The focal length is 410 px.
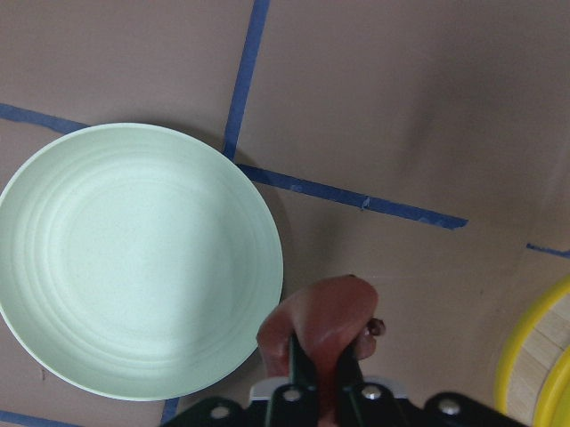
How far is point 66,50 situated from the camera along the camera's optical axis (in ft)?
0.92

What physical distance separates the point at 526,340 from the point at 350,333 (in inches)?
9.79

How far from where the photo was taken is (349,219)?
30.9 cm

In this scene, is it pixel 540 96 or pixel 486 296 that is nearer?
pixel 540 96

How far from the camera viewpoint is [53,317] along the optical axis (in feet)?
1.00

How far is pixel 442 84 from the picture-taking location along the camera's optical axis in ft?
0.96

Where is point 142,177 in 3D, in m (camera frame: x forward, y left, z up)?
(0.292, 0.103, 0.027)

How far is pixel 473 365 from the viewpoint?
1.108ft

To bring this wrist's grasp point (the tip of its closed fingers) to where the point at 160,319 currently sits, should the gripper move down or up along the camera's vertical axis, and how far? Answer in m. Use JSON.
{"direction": "down", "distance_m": 0.022}

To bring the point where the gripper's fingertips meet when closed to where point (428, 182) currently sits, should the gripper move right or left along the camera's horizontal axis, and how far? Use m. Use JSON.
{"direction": "right", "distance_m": 0.092}

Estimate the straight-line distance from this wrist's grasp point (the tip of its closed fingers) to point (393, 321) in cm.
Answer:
18.4

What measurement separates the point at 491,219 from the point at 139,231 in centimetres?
26.3

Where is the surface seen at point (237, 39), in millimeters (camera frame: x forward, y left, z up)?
(282, 34, 120)

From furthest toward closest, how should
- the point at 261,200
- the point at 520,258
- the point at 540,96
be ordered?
the point at 520,258, the point at 540,96, the point at 261,200

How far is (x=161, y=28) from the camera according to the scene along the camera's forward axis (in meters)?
0.28

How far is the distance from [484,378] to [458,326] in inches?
2.15

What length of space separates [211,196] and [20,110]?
0.14m

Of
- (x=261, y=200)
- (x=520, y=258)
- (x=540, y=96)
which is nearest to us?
(x=261, y=200)

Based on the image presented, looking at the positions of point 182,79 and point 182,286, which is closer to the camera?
point 182,79

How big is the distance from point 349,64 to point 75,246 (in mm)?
236

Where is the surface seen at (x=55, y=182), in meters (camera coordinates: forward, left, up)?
(0.283, 0.159, 0.022)

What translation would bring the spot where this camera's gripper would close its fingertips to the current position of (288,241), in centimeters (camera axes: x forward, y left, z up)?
(15.1, 1.2, 3.8)

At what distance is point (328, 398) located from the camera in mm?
134

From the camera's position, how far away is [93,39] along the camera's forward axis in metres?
0.28

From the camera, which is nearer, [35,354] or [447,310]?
[35,354]

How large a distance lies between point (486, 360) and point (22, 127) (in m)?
0.40

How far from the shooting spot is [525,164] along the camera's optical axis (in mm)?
306
